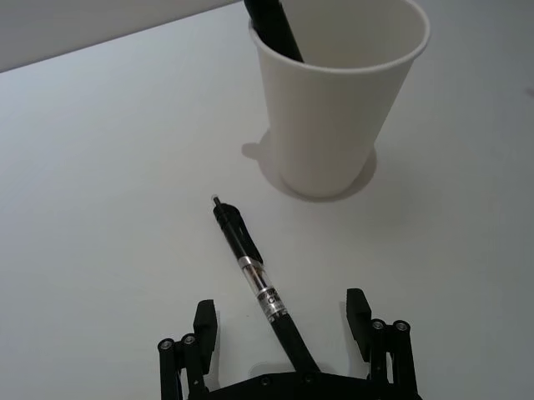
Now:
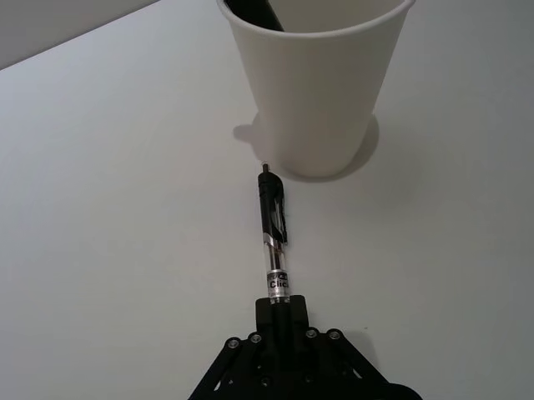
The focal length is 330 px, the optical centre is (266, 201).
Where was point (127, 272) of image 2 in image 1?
[125, 289]
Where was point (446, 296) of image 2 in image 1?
[416, 327]
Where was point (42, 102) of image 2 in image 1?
[52, 123]
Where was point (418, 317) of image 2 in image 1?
hidden
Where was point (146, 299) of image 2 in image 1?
[142, 316]
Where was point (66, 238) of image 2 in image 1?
[66, 254]
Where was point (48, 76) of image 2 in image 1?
[60, 99]
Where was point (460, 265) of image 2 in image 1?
[429, 300]
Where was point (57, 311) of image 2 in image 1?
[52, 324]
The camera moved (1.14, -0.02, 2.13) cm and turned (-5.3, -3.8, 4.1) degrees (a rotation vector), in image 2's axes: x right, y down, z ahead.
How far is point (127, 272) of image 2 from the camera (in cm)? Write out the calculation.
In image 1: (125, 289)
Lens distortion: small
Corrected for the turn = (125, 289) rotated by (5.3, 3.8, -4.1) degrees = (158, 264)
Parallax in x = 158 - 127 = 31 px
Pixels from centre = 158 - 266 = -108 px
Depth = (focal length × move right - pixels from centre × move ahead) / parallax = (330 × 1.14 - (-108) × 2.13) / 31 = (376.2 - (-230.04)) / 31 = 606.24 / 31 = 19.6 cm
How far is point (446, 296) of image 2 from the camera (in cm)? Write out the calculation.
In image 1: (416, 327)
Lens distortion: small
Corrected for the turn = (416, 327) rotated by (5.3, 3.8, -4.1) degrees = (446, 285)
Parallax in y = 285 - 296 = -11 px
Pixels from centre = 285 - 201 = 84 px
Depth = (focal length × move down - pixels from centre × move ahead) / parallax = (330 × (-0.02) - 84 × 2.13) / (-11) = (-6.6 - 178.92) / (-11) = -185.52 / (-11) = 16.9 cm
